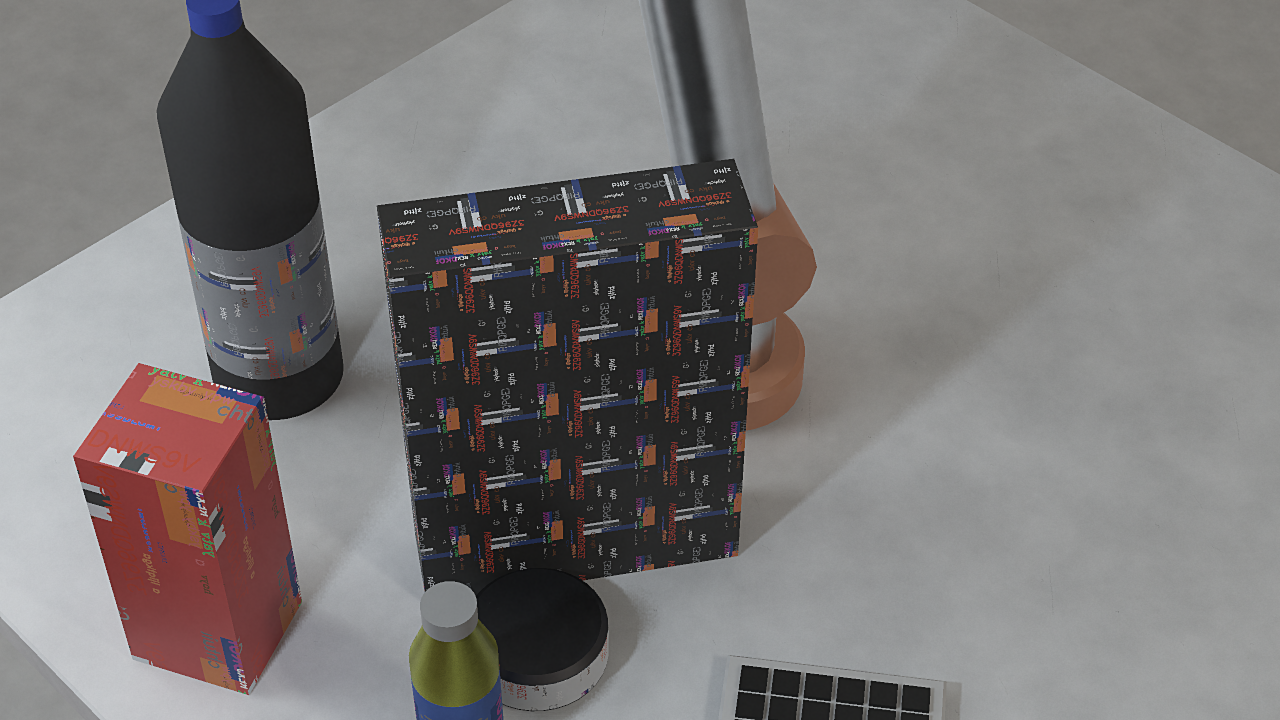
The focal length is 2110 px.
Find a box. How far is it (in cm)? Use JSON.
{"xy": [192, 525], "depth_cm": 113.5}
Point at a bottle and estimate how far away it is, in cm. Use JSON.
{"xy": [454, 659], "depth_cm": 111.7}
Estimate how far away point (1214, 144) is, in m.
1.590
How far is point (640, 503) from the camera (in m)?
1.262
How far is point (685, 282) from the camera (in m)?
1.133
